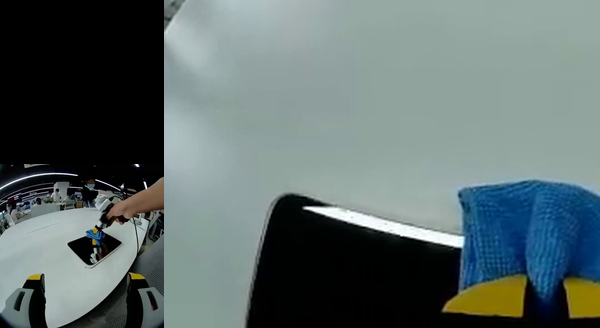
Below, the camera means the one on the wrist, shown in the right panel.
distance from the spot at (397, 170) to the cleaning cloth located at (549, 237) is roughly 0.09 meters
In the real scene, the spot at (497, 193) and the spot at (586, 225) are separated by 0.03 meters, point to point.
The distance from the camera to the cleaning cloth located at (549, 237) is 0.10 meters.
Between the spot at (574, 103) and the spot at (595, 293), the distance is 0.10 meters.
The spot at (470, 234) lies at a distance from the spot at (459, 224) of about 0.03 meters.
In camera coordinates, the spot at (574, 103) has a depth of 0.15 meters.
